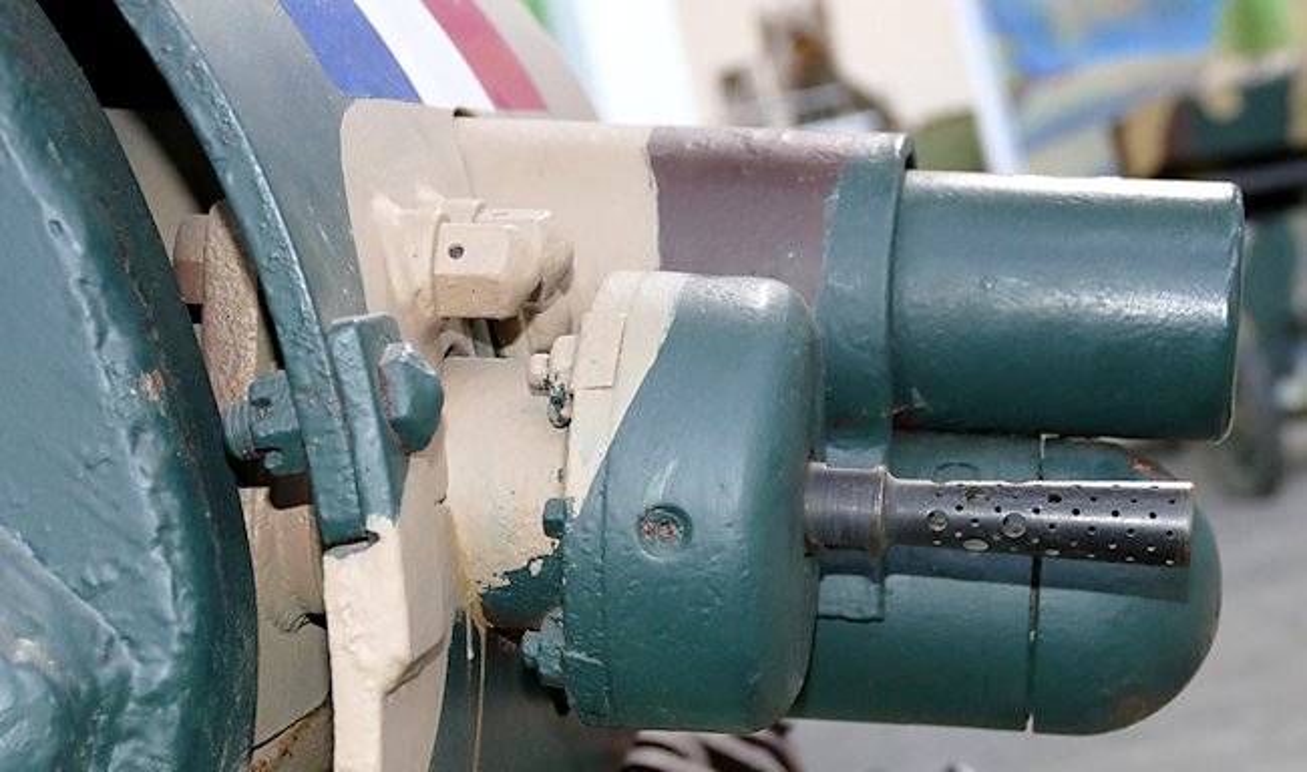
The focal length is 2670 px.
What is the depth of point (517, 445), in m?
1.187
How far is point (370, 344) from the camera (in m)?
1.098
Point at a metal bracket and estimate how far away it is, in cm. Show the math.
Location: (381, 413)
Opposite edges: (364, 537), (385, 314)
Size in the image = √((385 − 364)² + (537 − 314)²) = 224 px
Physical size ≈ 9.2 cm
Distance from the camera = focal length × physical size ÷ size in the image = 2670 × 9.2 ÷ 224 = 109.7 cm
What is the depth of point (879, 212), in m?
1.320
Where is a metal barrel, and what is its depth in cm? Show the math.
Location: (1002, 517)
Opposite edges: (805, 505), (1191, 525)
Size in the image = √((1191 − 805)² + (525 − 505)²) = 387 px
Physical size ≈ 16.8 cm
Distance from the camera = focal length × physical size ÷ size in the image = 2670 × 16.8 ÷ 387 = 115.9 cm
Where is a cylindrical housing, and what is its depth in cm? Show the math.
Location: (1018, 618)
Opposite edges: (813, 650), (1219, 586)
Size in the image = √((1219 − 813)² + (650 − 586)²) = 411 px
Physical size ≈ 20.9 cm
Distance from the camera = focal length × physical size ÷ size in the image = 2670 × 20.9 ÷ 411 = 135.8 cm
